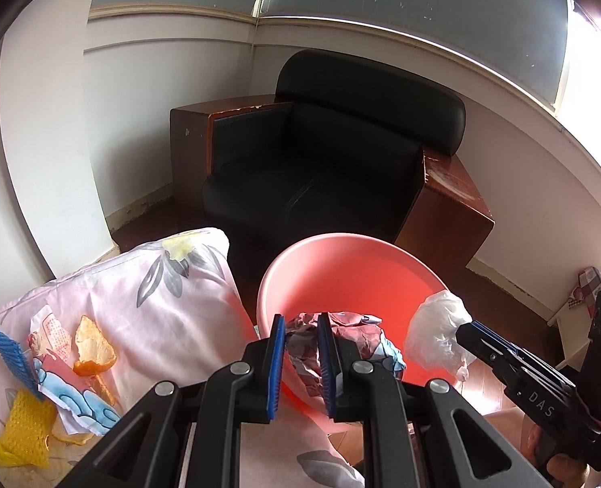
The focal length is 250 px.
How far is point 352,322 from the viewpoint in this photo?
13.8 centimetres

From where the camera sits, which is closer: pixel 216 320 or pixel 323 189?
pixel 216 320

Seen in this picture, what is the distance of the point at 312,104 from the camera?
2.959 feet

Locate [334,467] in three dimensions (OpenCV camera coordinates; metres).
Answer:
(0.026, 0.165, 0.127)

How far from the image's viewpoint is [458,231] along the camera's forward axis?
43.6cm

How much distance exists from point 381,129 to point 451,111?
30.0cm

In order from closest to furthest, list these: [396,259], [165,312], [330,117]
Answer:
[165,312]
[396,259]
[330,117]

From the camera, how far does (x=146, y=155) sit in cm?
92.0

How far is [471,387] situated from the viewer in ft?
2.098

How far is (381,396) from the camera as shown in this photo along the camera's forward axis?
0.060m

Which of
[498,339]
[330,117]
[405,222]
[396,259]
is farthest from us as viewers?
[330,117]

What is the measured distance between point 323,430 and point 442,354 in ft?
0.374

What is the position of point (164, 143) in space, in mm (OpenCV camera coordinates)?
(-639, -482, 980)

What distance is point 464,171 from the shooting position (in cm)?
67.5

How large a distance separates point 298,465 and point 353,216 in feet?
1.886

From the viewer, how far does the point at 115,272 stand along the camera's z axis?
21.5 centimetres

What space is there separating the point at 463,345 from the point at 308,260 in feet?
0.611

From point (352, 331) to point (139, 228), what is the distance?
1.101 meters

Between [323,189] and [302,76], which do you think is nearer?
[323,189]

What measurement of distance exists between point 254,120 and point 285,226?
1.348 ft

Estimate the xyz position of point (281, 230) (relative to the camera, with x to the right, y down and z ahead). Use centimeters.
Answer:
(-4.4, -3.3, 59.1)

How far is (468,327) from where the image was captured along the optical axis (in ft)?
0.472

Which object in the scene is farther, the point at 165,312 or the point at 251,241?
the point at 251,241
